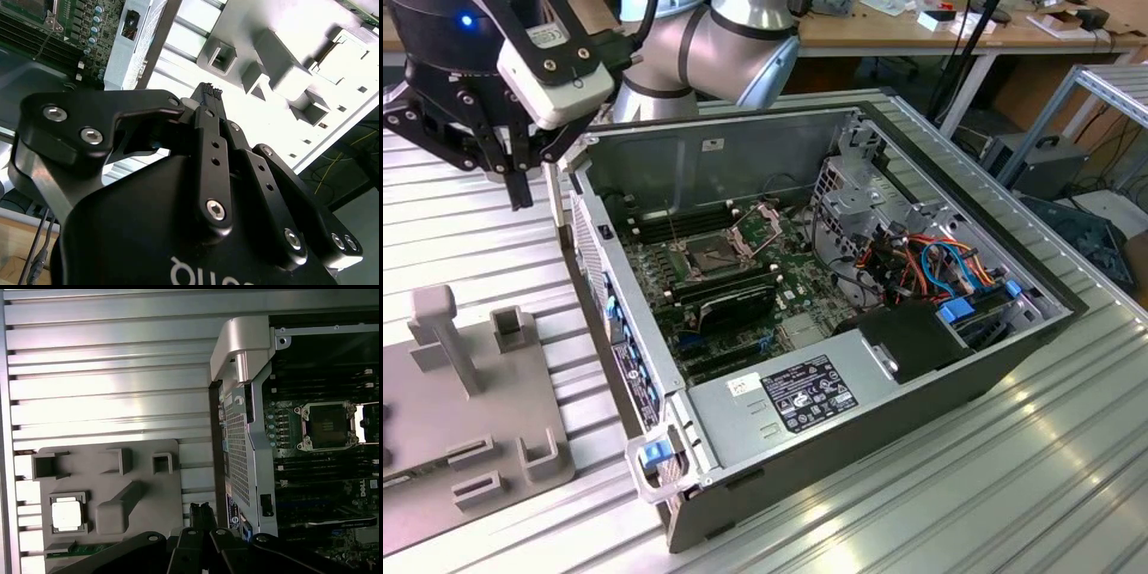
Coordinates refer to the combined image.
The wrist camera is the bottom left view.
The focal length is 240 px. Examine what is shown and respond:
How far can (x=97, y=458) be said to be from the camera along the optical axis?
1.196ft

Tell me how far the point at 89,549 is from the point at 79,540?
2.7cm

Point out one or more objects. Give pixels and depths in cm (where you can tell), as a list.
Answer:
- grey fixture plate [119, 485]
- empty cpu socket [326, 426]: 35.9 cm

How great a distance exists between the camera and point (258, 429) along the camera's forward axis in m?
0.221

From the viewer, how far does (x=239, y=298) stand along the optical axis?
373mm

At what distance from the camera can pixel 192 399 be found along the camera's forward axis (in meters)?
0.374

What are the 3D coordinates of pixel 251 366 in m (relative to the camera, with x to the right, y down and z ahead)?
(0.057, -0.062, 0.210)

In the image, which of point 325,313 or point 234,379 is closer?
point 325,313

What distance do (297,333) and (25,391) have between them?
392 mm

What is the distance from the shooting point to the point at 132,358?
1.221ft

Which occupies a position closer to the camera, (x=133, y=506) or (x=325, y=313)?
(x=325, y=313)

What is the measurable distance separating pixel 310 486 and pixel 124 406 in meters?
0.315

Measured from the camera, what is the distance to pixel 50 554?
1.109ft

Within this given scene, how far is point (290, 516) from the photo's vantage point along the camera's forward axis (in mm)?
309

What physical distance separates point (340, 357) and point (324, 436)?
0.383 ft

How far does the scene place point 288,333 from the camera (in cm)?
20.9

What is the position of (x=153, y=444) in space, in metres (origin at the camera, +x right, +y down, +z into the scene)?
(-0.054, 0.014, 0.368)
